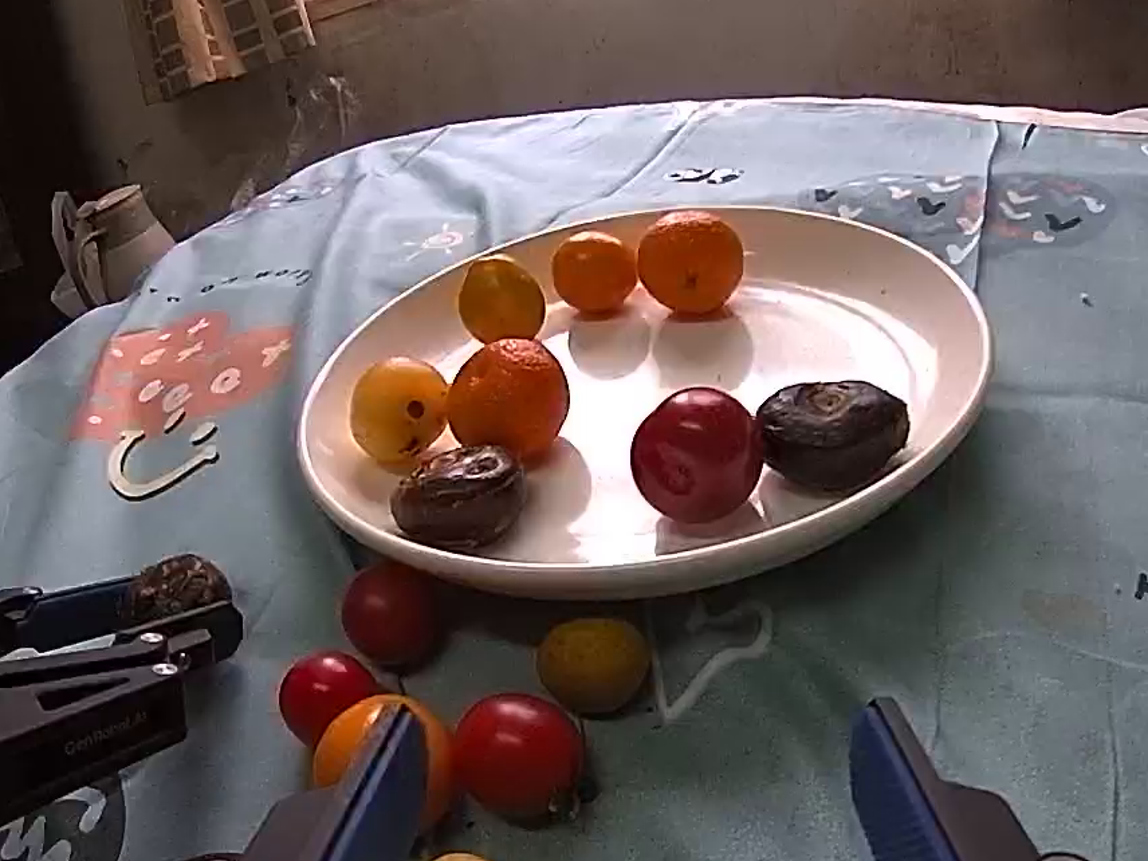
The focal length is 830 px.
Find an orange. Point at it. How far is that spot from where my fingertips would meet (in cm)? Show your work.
Where the fingertips would meet: at (652, 734), depth ≈ 12.9 cm
Orange: at (690, 251), depth ≈ 33.3 cm
Ahead = object depth - fingertip depth = 33.3 - 12.9 = 20.4 cm
Right of the fingertips ≈ 1.7 cm
Down from the fingertips ≈ -14.3 cm
Straight-line distance = √(ahead² + right² + down²) = √(20.4² + 1.7² + (-14.3)²) = 25.0 cm
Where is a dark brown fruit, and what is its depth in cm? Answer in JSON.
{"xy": [457, 499], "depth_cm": 24.1}
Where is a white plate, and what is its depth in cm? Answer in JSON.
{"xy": [838, 299], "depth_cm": 34.5}
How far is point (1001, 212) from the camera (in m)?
0.362
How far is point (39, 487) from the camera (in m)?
0.337
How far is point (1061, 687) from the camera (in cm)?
18.5
